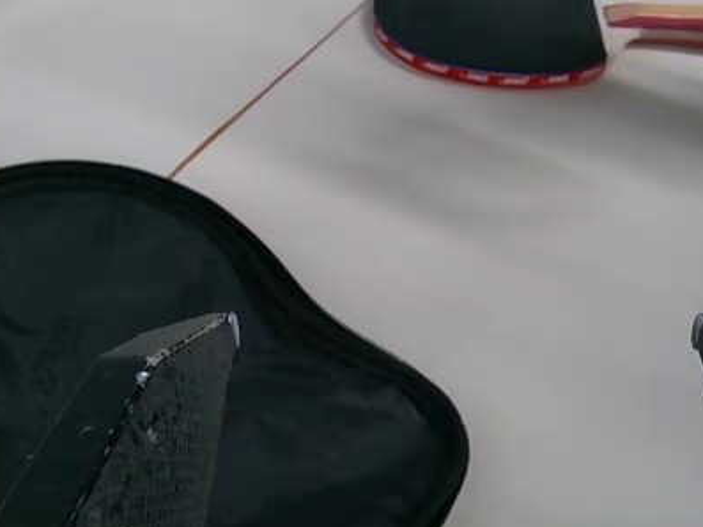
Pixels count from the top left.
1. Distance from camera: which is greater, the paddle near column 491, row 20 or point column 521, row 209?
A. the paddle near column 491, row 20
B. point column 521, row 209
A
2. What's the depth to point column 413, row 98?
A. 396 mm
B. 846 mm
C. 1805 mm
A
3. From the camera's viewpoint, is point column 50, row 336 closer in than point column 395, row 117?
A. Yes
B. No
A
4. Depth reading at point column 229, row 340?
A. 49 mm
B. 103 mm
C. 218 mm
B
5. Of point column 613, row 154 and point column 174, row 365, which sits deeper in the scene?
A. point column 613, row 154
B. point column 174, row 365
A
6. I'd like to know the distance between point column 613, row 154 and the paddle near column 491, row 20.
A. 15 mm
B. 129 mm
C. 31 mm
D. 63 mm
B
